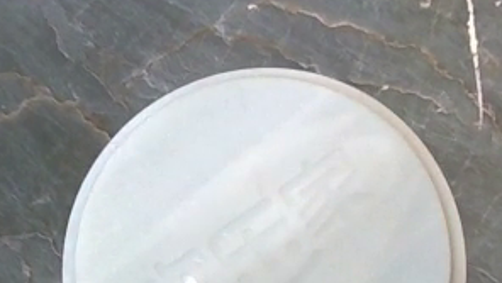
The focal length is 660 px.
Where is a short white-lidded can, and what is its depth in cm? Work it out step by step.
Location: (267, 261)
Opposite edges: (63, 267), (465, 267)
Apparent size = 465 - 63 = 402 px
Real size ≈ 6.7 cm
Depth = focal length · real size / apparent size = 660 · 6.7 / 402 = 11.0 cm
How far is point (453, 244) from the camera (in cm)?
11.0
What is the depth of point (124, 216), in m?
0.110
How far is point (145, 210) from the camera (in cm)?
11.0
